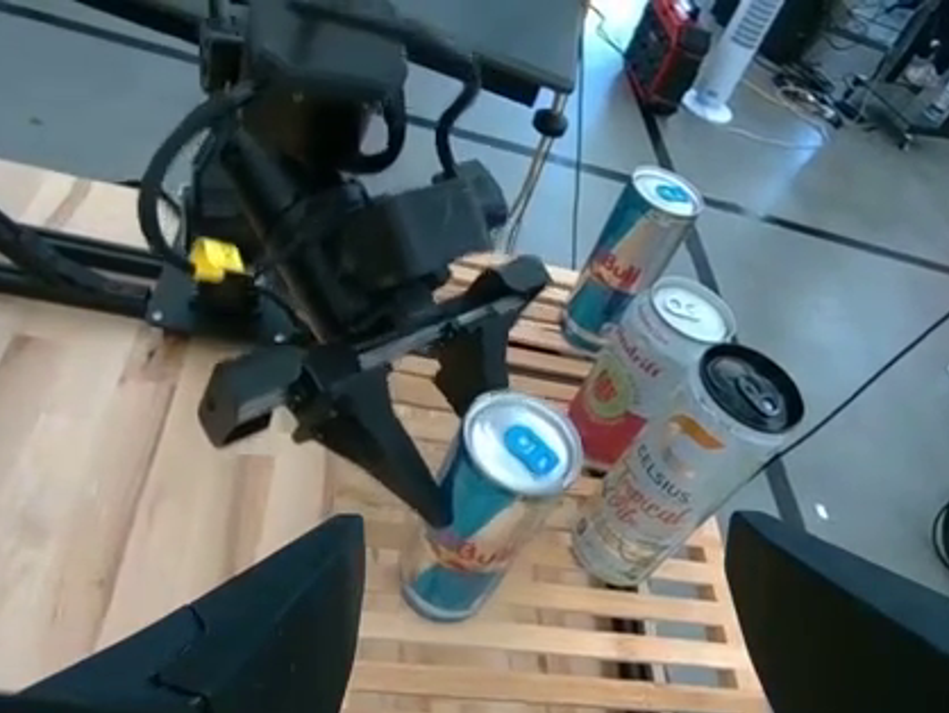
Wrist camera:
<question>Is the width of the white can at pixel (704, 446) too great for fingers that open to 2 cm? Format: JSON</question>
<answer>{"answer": true}</answer>
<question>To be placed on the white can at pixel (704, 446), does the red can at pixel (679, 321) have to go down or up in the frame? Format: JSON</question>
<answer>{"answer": "down"}</answer>
